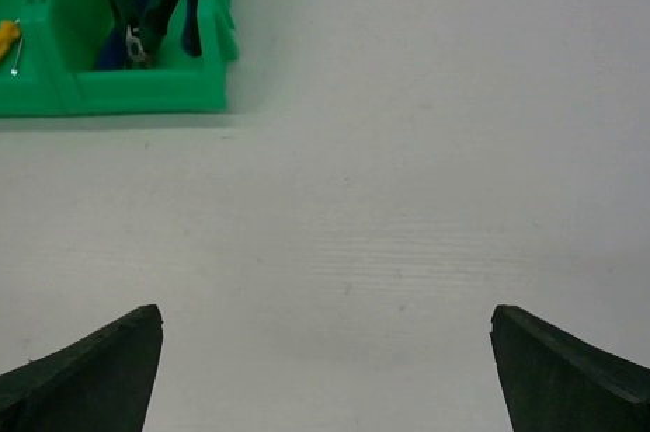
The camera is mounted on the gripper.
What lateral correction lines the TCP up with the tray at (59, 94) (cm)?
Should be 18.9 centimetres left.
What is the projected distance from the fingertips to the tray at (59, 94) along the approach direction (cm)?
25.5 centimetres ahead.
